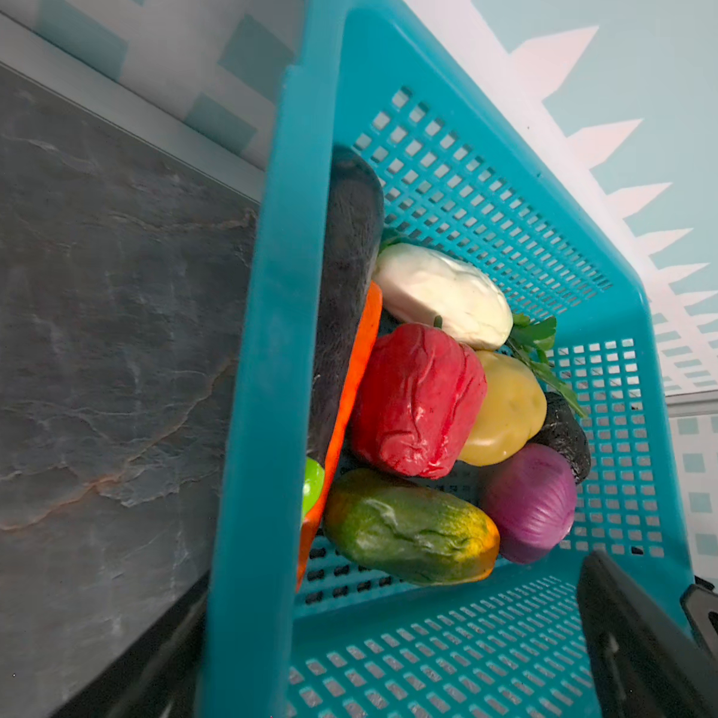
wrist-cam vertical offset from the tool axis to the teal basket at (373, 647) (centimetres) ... down 11
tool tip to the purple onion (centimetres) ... 17
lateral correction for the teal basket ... left
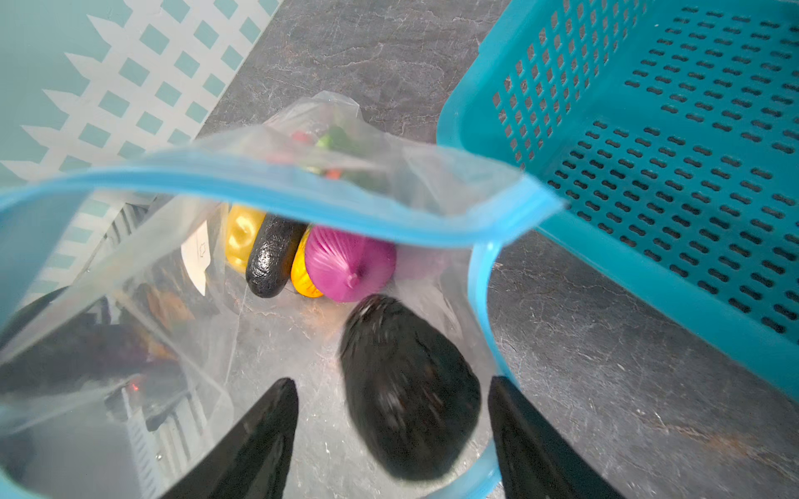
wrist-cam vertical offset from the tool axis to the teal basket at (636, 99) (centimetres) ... up 8
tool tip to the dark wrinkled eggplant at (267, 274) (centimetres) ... 20
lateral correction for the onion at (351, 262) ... left
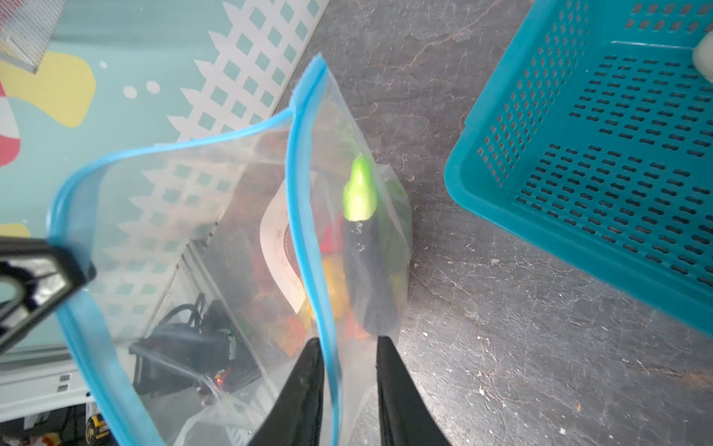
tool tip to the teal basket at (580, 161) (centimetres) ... 30
